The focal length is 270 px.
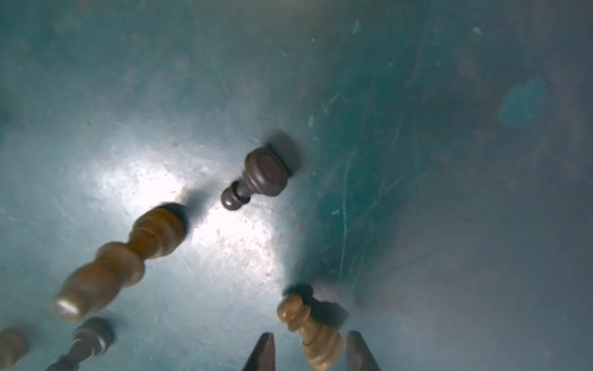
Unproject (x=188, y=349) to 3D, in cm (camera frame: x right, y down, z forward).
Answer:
(-5.0, 7.2, 12.6)

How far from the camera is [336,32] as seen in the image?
0.088 m

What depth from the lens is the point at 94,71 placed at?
9.9 cm

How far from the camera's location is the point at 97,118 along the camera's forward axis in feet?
0.339

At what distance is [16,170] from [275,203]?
0.105m

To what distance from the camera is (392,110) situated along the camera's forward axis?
0.302 ft

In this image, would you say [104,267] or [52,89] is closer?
[104,267]

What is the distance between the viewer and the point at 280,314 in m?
0.107

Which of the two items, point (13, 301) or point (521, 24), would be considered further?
point (13, 301)

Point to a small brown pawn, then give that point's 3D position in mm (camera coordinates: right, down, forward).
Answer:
(292, 312), at (-1, 47, 106)

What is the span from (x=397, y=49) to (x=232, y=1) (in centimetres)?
5.5

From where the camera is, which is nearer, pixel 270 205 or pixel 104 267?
pixel 104 267

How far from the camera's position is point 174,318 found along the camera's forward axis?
0.403 feet

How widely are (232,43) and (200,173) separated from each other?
44 millimetres

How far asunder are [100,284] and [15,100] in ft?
0.263

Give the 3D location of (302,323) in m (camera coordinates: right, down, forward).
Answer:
(0.003, 0.051, 0.106)

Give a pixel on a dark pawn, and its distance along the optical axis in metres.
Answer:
(257, 175), 0.087 metres

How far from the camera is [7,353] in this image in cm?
12.6

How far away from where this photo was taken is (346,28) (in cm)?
8.8
